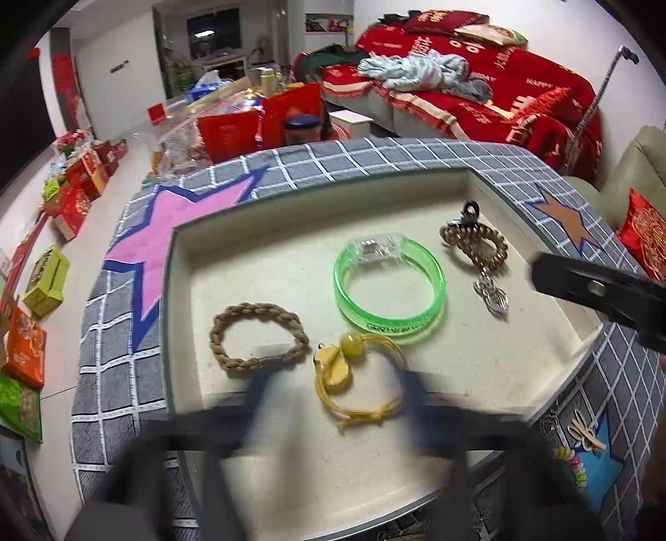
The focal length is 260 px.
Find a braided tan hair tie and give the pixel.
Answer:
(258, 335)

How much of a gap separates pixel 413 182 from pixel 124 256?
0.973 feet

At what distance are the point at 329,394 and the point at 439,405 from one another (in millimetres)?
76

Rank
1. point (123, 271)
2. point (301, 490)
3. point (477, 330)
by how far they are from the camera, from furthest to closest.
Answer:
point (123, 271), point (477, 330), point (301, 490)

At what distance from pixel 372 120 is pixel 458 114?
67.0cm

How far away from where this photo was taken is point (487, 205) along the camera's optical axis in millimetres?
225

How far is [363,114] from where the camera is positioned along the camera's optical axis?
60.80 inches

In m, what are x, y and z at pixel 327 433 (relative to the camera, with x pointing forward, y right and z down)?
(0.119, -0.005, 0.078)

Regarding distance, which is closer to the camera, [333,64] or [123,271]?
[123,271]

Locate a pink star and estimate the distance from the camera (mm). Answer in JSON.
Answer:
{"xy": [166, 224], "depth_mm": 222}

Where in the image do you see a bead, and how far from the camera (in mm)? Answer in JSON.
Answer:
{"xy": [351, 345], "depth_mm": 139}

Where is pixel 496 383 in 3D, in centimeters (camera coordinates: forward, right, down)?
(13.1, 10.1, 6.2)

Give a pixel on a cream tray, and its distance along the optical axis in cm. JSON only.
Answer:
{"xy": [258, 241], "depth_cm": 19.7}

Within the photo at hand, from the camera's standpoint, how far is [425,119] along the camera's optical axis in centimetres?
103.1

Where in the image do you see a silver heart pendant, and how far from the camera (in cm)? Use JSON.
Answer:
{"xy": [493, 293], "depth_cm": 16.4}

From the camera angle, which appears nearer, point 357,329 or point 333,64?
point 357,329

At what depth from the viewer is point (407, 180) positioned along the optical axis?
214 mm

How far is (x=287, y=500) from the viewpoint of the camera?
96 mm

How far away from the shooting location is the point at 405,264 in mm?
185

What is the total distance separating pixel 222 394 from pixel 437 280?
0.505 ft

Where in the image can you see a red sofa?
[499, 83]

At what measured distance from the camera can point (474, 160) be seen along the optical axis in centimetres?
32.6

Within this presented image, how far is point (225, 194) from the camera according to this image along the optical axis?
0.254m
